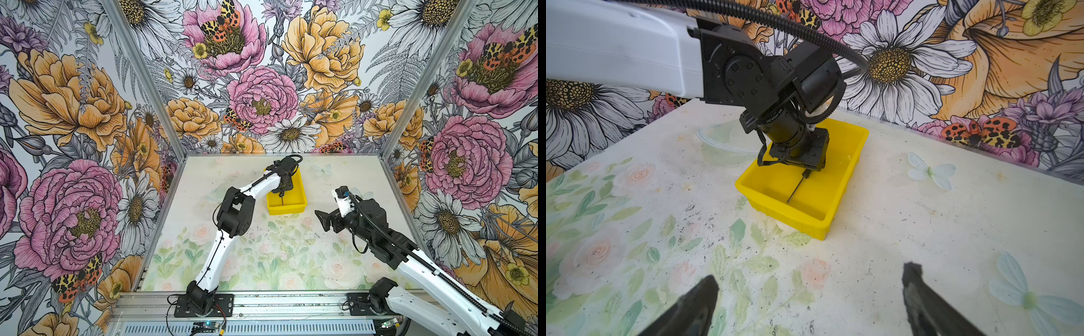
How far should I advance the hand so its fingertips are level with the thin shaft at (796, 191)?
285 millimetres
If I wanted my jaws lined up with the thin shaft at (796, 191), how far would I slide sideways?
Left: 26 millimetres
